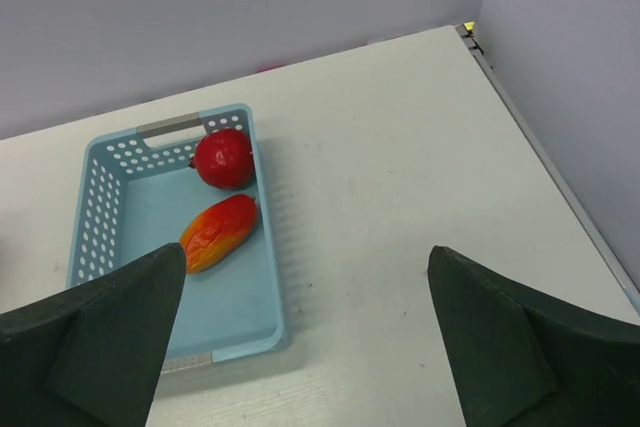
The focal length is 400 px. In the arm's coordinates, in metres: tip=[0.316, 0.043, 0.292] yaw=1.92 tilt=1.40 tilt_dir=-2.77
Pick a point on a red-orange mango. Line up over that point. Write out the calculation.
Red-orange mango: pixel (219, 232)
Where the gripper would land: (350, 369)
Gap right in the image ≈ -0.135 m
Gap up in the image ≈ 0.138 m
Image right, in the arm's axes = (cos(yaw), sin(yaw)) = (cos(1.92), sin(1.92)) = (-0.342, 0.940)
Image up, in the arm's axes = (-sin(yaw), cos(yaw)) = (-0.940, -0.342)
Move = gap right × image right + gap up × image up = -0.135 × (-0.342, 0.940) + 0.138 × (-0.940, -0.342) = (-0.084, -0.174) m
New position = tip + move = (0.316, 0.043) + (-0.084, -0.174) = (0.232, -0.131) m
Length of the move = √((-0.084)² + (-0.174)²) = 0.193 m
Lined up before moving (within 0.02 m)? 0.193 ≥ 0.02, so no
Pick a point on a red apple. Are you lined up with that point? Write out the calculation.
Red apple: pixel (223, 157)
Where the gripper would land: (350, 369)
Gap right in the image ≈ -0.133 m
Gap up in the image ≈ 0.226 m
Image right, in the arm's axes = (cos(yaw), sin(yaw)) = (cos(1.92), sin(1.92)) = (-0.342, 0.940)
Image up, in the arm's axes = (-sin(yaw), cos(yaw)) = (-0.940, -0.342)
Move = gap right × image right + gap up × image up = -0.133 × (-0.342, 0.940) + 0.226 × (-0.940, -0.342) = (-0.167, -0.202) m
New position = tip + move = (0.316, 0.043) + (-0.167, -0.202) = (0.149, -0.159) m
Length of the move = √((-0.167)² + (-0.202)²) = 0.262 m
Lined up (within 0.02 m)? 0.262 ≥ 0.02, so no
